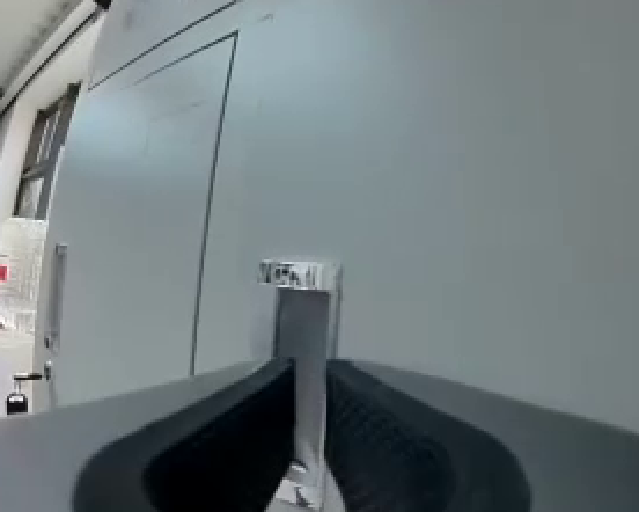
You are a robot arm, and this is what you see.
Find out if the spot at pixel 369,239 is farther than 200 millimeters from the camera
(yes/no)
no
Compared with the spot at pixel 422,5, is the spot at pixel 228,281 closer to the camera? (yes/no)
no
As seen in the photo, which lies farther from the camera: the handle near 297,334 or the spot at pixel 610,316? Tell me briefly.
That would be the handle near 297,334.
